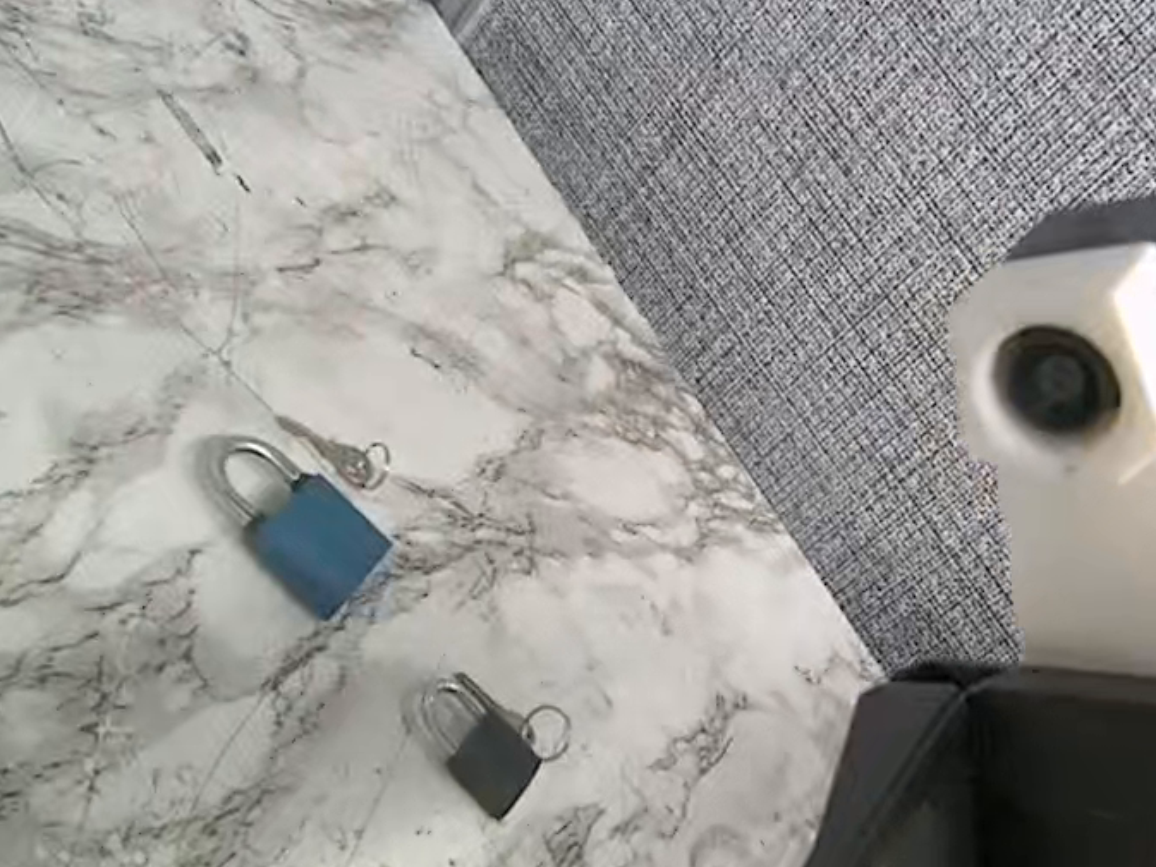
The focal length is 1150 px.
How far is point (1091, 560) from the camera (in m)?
0.210
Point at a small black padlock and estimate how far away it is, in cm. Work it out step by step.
Location: (486, 737)
Endpoints: (442, 680), (534, 772)
Size in pixels = √((534 - 442)² + (772 - 680)²) = 130 px
Real size ≈ 4.8 cm
Depth = focal length × real size / size in pixels = 1150 × 4.8 / 130 = 42.5 cm
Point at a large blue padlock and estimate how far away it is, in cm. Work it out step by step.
Location: (315, 538)
Endpoints: (221, 450), (362, 586)
Size in pixels = √((362 - 221)² + (586 - 450)²) = 196 px
Real size ≈ 7.3 cm
Depth = focal length × real size / size in pixels = 1150 × 7.3 / 196 = 42.8 cm
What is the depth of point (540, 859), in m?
0.426
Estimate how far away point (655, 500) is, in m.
0.638
